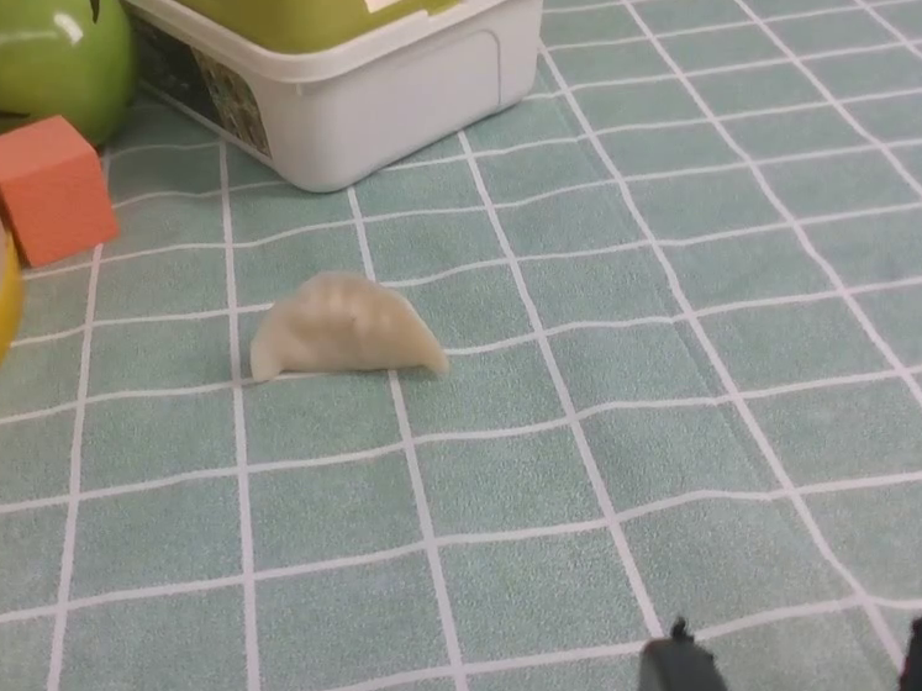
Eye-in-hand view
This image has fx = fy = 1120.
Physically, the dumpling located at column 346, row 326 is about 50 mm in length.
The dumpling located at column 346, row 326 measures 29 mm across.
